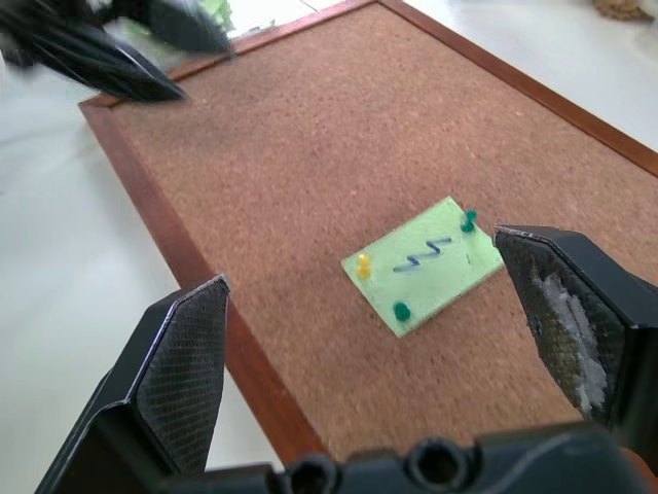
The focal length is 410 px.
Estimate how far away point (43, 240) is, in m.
0.234
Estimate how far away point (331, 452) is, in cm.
17.5
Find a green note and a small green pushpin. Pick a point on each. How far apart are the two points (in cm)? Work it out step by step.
Green note: at (458, 259), depth: about 23.3 cm
Small green pushpin: at (401, 309), depth: about 21.3 cm
Difference in the image plane: about 4.4 cm
Depth difference = 23.3 - 21.3 = 2.0 cm
Total distance = sqrt(difference in the image plane^2 + depth difference^2) = sqrt(4.4^2 + 2.0^2) = 4.8 cm
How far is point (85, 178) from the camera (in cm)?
26.1
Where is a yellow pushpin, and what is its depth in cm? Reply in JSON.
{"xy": [364, 259], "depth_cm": 22.9}
